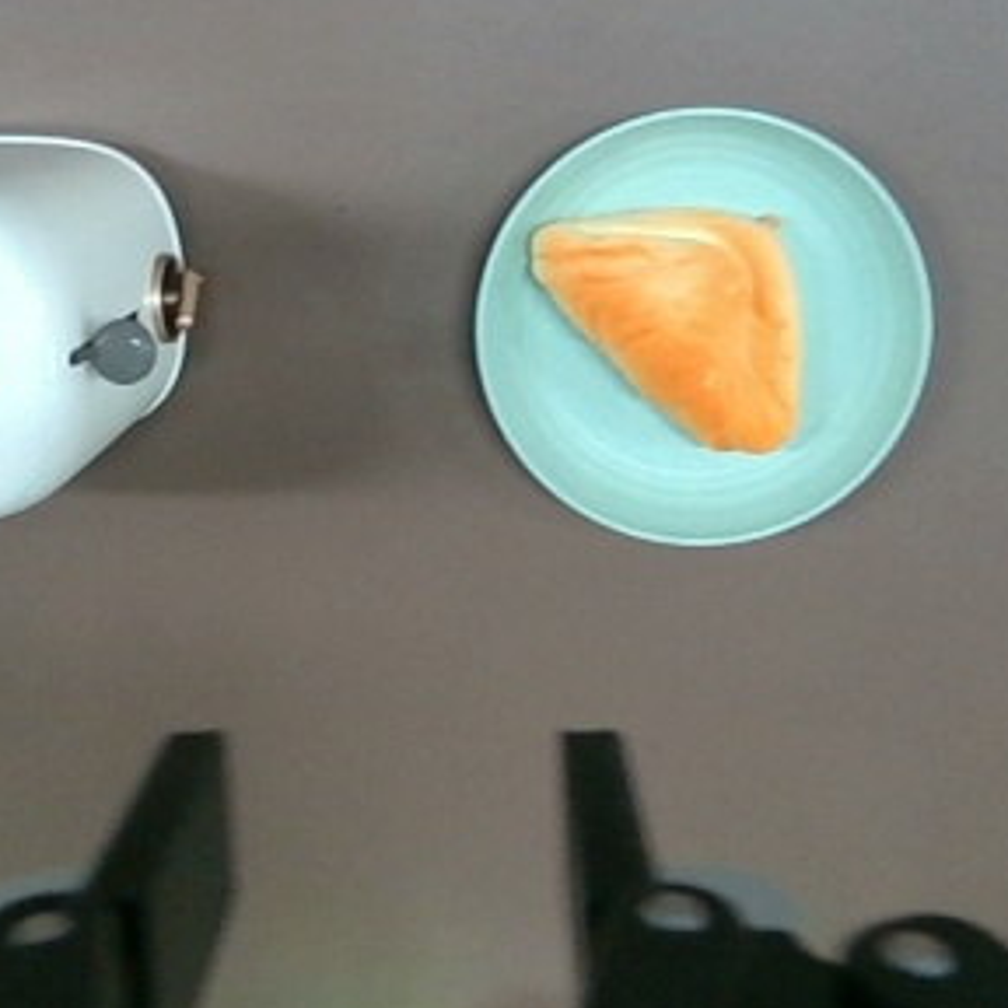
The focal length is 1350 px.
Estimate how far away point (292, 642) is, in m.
0.661
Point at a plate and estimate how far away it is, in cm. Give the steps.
Position in the image: (866, 379)
Edges: (474, 327), (932, 327)
Size in pixels = 932 - 474 = 458 px
Real size ≈ 20.1 cm
Distance from the camera = focal length × real size / size in pixels = 1350 × 20.1 / 458 = 59.2 cm
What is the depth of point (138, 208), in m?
0.574
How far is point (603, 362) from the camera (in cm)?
61.0
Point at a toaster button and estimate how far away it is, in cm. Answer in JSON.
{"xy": [117, 348], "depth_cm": 49.2}
